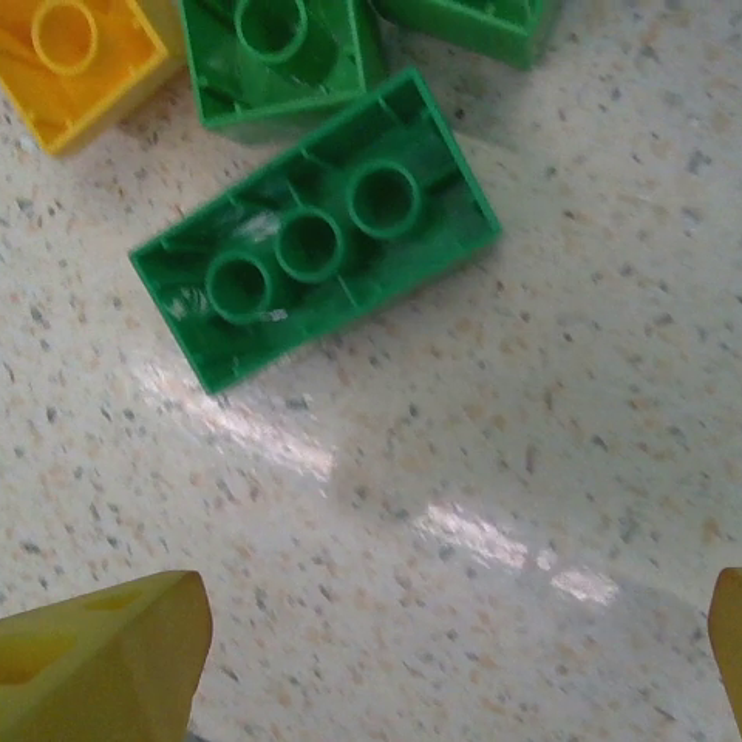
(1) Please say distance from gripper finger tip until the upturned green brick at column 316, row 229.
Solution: About 7.0cm.
